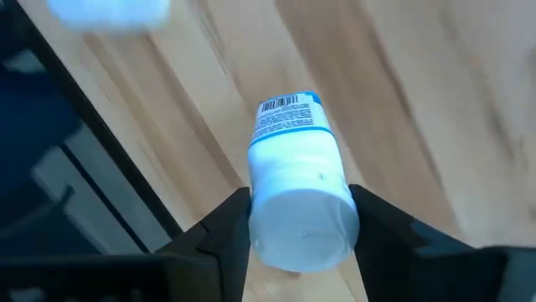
closest to cam between the blue-banded label and the white-capped bottle at pixel x=304, y=219?
white-capped bottle
Sanity check: how long is the white-capped bottle at pixel x=304, y=219 really? Use cm. Digits only.
7.6
teleop here, will the white-capped bottle at pixel x=304, y=219 fit between the pads at 5 centimetres open?
yes
